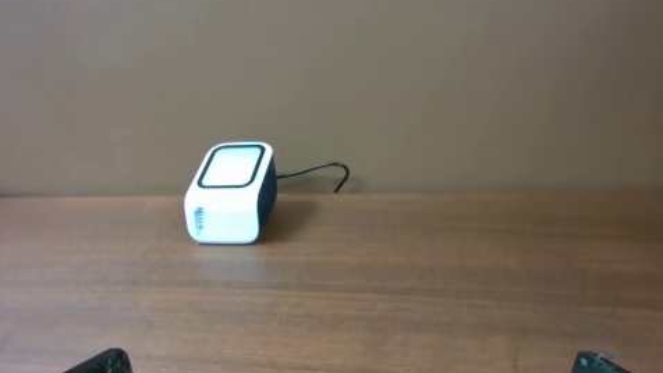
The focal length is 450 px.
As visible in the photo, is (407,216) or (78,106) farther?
(78,106)

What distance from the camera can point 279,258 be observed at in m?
0.50

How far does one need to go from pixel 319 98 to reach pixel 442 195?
0.690 ft

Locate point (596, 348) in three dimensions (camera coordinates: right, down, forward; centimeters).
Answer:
(20.4, 12.5, 33.1)

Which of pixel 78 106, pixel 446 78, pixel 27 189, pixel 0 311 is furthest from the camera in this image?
pixel 27 189

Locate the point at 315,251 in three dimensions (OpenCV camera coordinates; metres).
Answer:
(-0.017, 0.073, 0.505)

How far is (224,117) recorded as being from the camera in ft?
2.12

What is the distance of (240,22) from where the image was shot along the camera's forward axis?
0.59 m

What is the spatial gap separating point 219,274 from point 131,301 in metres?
0.09

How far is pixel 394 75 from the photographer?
1.906ft

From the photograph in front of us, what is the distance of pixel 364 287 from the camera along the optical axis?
0.43 m

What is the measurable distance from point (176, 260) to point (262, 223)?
10.5 cm

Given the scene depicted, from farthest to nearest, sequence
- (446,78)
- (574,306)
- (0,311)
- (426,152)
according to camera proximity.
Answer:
(426,152)
(446,78)
(0,311)
(574,306)

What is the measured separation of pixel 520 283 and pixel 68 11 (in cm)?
65.2

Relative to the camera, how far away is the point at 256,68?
0.61 m

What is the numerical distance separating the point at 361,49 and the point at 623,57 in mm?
313

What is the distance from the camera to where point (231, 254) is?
1.692 ft

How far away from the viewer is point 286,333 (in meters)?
0.38

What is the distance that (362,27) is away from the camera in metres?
0.56

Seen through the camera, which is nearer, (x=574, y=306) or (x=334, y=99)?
(x=574, y=306)

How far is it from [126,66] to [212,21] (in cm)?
14.5

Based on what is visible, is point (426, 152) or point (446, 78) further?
point (426, 152)

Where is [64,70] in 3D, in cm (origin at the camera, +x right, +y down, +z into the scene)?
(-37.6, -16.4, 65.9)
